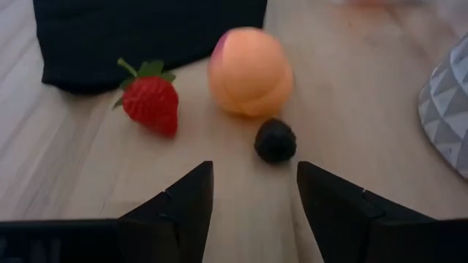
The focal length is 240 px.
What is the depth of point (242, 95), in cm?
13.1
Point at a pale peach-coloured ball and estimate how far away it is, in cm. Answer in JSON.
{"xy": [249, 71], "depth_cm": 12.4}
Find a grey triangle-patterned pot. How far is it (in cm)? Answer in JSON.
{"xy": [447, 109], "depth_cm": 12.9}
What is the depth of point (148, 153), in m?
0.138
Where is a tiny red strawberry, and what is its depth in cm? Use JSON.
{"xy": [150, 104], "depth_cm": 13.1}
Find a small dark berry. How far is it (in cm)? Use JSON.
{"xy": [276, 141], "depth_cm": 12.4}
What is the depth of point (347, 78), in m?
0.182
